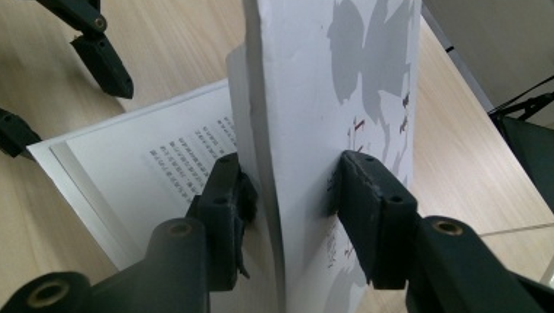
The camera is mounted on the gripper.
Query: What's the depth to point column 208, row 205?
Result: 7.2 centimetres.
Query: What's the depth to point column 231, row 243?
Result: 7.3 centimetres.
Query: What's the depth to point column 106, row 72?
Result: 18.5 centimetres.
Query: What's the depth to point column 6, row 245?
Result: 15.6 centimetres.
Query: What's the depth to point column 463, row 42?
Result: 131.9 centimetres.
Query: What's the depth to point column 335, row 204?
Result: 11.0 centimetres.
